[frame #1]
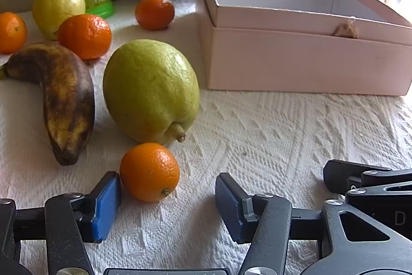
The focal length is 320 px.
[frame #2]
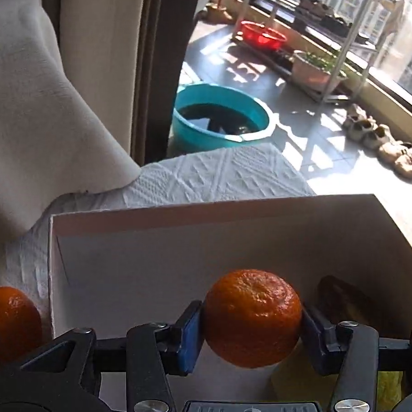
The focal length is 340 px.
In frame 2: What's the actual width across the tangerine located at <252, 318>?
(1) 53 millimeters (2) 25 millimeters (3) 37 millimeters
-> 3
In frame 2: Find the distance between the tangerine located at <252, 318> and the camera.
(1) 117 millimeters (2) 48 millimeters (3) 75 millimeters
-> 1
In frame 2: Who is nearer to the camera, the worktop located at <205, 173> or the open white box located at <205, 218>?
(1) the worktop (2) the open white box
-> 2
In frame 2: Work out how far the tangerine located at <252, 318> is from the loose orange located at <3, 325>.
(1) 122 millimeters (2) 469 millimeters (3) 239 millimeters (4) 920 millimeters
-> 1
